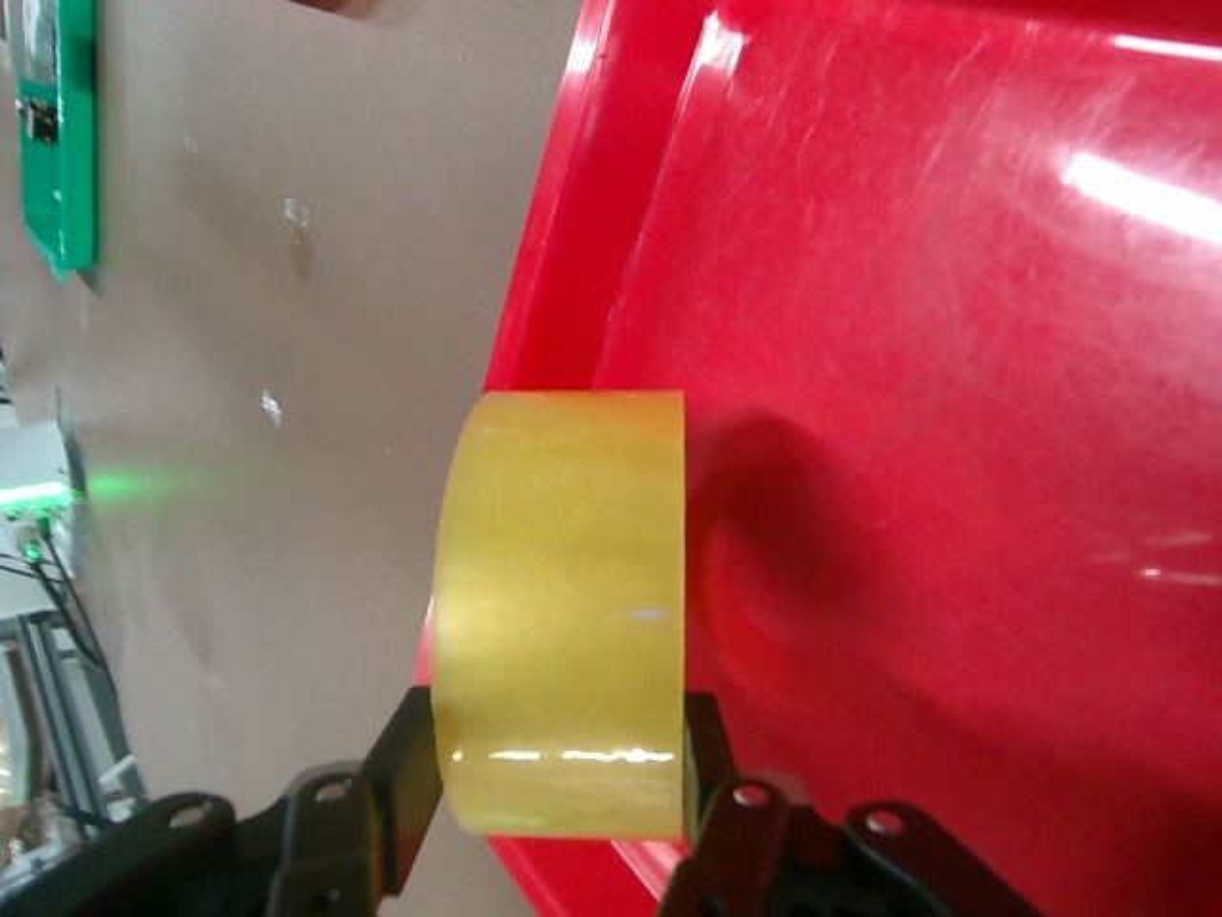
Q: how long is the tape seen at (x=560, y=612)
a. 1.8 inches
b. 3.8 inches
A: b
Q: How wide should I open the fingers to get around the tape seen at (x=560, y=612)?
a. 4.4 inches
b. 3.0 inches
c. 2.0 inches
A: c
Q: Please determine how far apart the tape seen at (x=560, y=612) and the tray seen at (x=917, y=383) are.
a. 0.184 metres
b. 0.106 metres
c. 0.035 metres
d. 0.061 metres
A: b
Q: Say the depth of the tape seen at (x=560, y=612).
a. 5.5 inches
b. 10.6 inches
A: a
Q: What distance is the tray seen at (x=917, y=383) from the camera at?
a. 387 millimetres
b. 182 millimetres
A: b
